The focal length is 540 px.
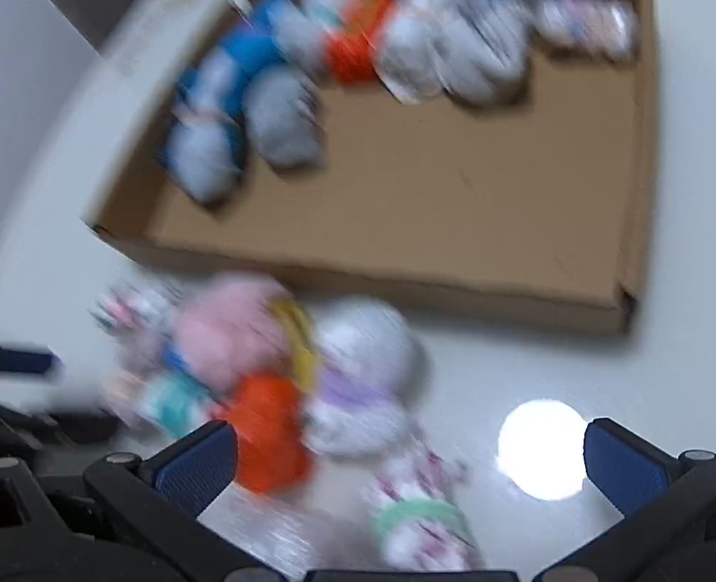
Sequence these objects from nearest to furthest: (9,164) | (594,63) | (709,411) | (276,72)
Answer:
(709,411) → (594,63) → (276,72) → (9,164)

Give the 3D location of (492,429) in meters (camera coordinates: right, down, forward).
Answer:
(0.052, 0.055, 0.201)

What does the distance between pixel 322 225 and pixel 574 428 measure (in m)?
0.157

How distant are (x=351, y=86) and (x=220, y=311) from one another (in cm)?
16.2

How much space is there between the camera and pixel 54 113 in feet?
3.857

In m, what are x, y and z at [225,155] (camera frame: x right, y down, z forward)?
(-0.076, -0.076, 0.289)

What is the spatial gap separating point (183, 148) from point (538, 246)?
198 millimetres

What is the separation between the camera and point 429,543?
0.172 metres

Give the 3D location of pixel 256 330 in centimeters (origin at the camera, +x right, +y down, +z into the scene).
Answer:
(-4.2, 1.6, 21.8)

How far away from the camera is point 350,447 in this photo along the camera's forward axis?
20.7 cm

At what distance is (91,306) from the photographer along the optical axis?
12.86 inches

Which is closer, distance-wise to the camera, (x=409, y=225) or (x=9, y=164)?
(x=409, y=225)

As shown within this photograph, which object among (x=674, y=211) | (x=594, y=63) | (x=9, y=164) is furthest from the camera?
(x=9, y=164)

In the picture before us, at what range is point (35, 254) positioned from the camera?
1.265ft

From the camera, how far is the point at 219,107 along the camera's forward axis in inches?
11.43

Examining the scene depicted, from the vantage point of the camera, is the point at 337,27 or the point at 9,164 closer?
the point at 337,27

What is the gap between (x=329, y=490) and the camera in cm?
21.5

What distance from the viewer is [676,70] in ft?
0.771

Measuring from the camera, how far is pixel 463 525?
18.2 cm

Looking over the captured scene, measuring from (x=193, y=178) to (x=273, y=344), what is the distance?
0.398ft

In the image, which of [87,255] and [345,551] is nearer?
[345,551]

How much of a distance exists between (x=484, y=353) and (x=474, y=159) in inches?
3.88

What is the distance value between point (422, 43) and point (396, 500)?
0.223 metres
